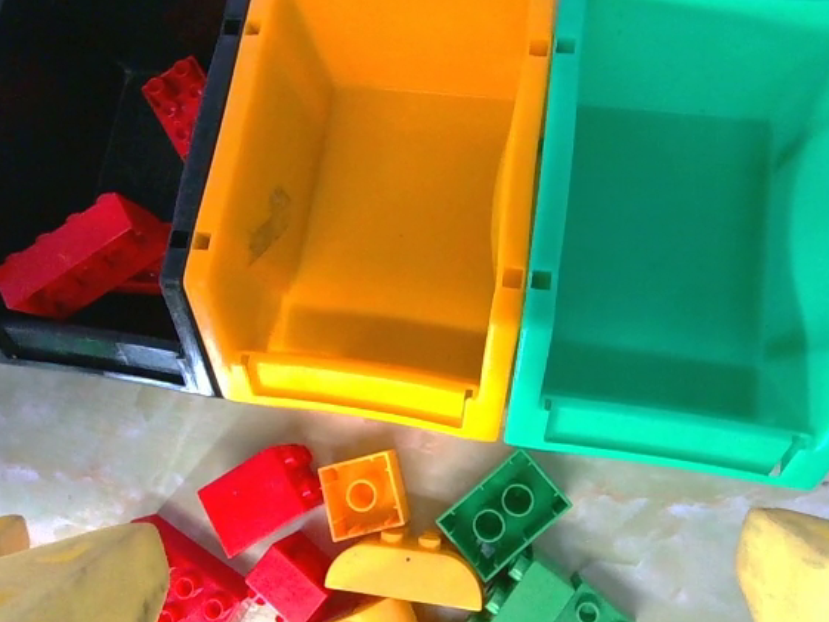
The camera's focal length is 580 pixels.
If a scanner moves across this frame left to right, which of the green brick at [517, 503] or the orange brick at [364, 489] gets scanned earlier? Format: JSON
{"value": "the orange brick"}

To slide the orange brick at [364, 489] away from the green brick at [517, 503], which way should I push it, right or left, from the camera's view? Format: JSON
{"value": "left"}

